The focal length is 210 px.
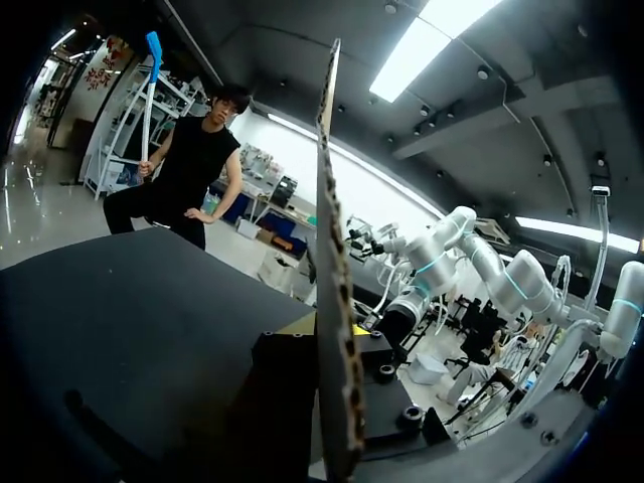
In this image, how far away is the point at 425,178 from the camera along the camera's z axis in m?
4.657

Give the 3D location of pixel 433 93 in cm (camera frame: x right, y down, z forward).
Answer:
(154.8, -202.8, 221.4)

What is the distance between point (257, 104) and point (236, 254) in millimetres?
3621

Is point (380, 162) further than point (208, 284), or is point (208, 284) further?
point (380, 162)

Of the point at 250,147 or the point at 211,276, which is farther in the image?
the point at 250,147

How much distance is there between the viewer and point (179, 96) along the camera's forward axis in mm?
2099

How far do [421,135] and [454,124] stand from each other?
989mm

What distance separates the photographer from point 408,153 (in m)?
3.925

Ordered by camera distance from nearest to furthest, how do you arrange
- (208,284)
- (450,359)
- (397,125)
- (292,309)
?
(208,284), (292,309), (450,359), (397,125)

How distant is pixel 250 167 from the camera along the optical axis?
4689 mm

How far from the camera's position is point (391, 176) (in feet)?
15.070

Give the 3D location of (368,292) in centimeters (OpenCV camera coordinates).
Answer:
(30.0, 37.6, 136.7)

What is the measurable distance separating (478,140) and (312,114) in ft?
11.374

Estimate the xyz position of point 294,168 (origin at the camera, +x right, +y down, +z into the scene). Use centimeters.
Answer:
(-69.8, -159.5, 481.5)

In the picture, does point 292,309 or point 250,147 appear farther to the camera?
point 250,147

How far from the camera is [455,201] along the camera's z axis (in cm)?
480.5

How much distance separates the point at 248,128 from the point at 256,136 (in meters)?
0.341

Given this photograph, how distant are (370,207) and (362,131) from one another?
1.867 metres

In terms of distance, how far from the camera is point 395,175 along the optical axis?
15.080 ft

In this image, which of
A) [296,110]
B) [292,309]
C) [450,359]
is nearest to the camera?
[292,309]

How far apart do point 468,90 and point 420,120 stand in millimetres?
1376

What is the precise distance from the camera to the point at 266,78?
3.932 meters

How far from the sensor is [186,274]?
0.474 m
